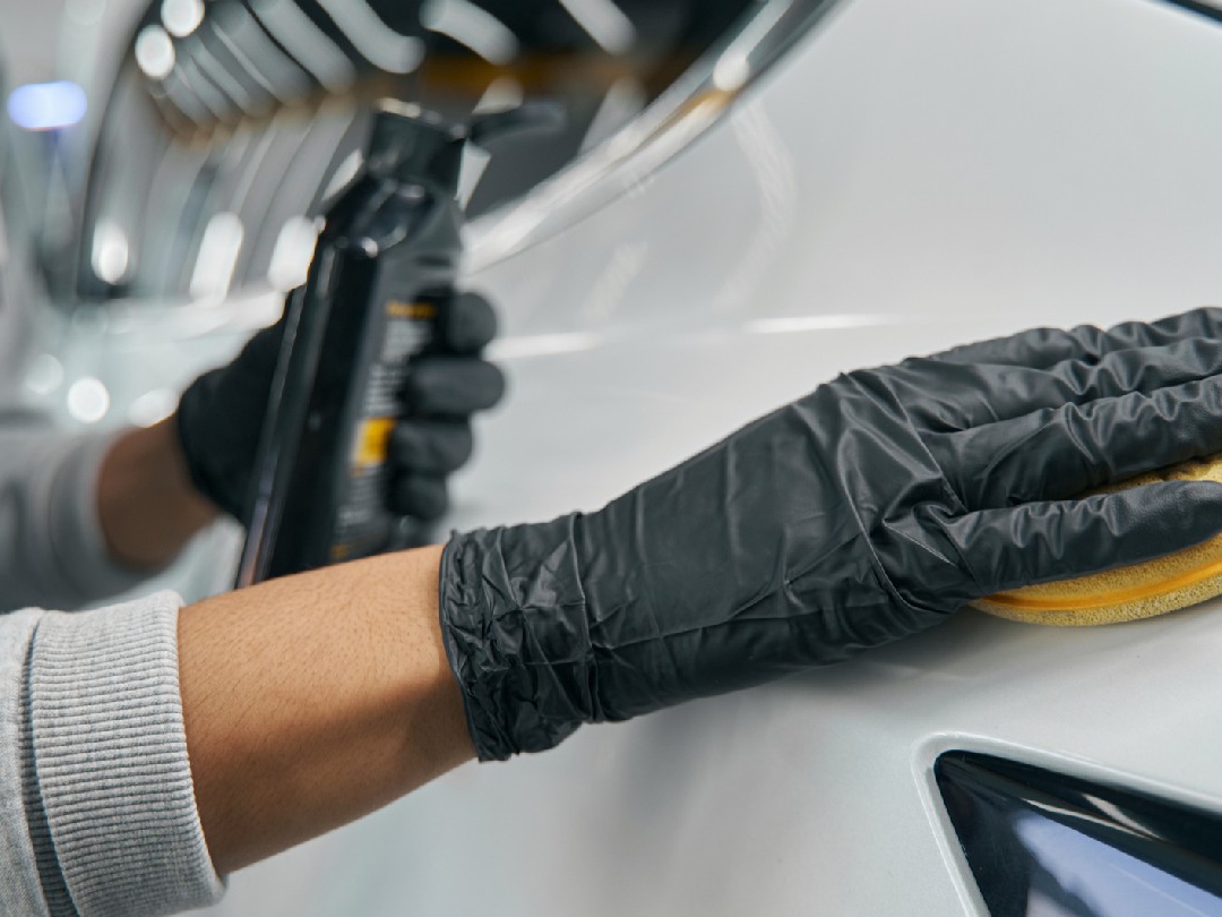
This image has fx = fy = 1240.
1. Find the true width of the spray nozzle at column 442, row 139. Spell it out.
three centimetres
2. Confirm or deny: the black spray bottle at column 360, row 345 is wider than 2.1 centimetres. (Y/N)
Y
3. Which is nearest the camera out of the black nitrile glove at column 860, row 516 and the black spray bottle at column 360, row 345?
the black nitrile glove
4. i need the depth for the black glove cuff at column 517, row 636
Spell it out.
thirty-two centimetres
